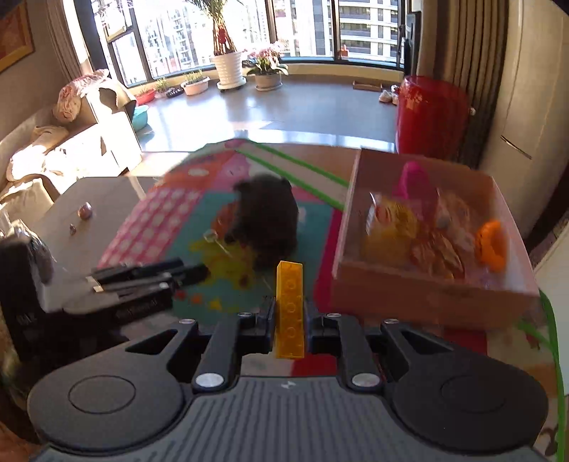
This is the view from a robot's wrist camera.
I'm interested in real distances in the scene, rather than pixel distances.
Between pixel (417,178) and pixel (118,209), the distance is 26.7 inches.
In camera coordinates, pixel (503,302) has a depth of 6.5 inches.
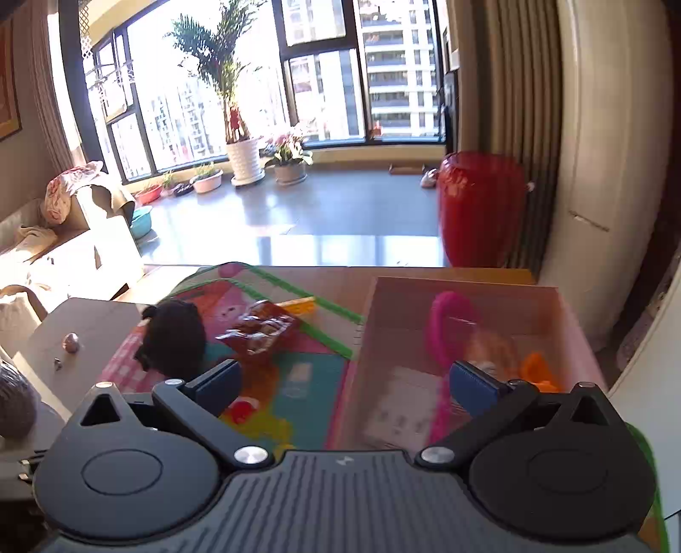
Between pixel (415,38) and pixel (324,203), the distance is 64.4 inches.
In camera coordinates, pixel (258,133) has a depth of 98.2 inches.
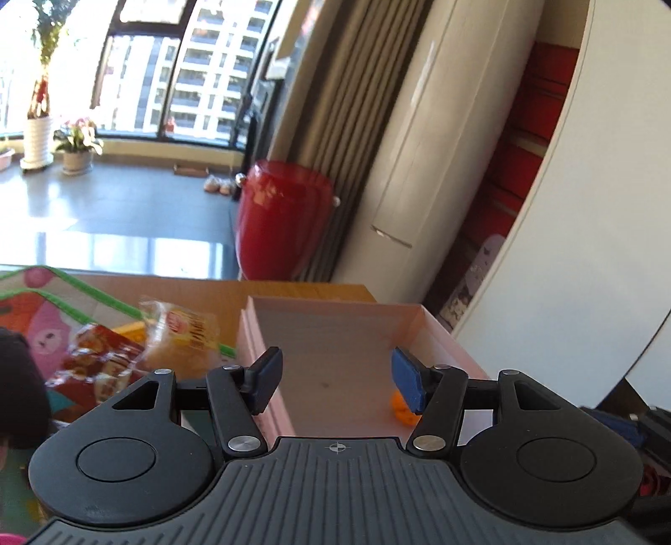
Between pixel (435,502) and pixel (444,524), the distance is 0.2 inches.
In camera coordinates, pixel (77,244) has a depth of 42.8 inches.
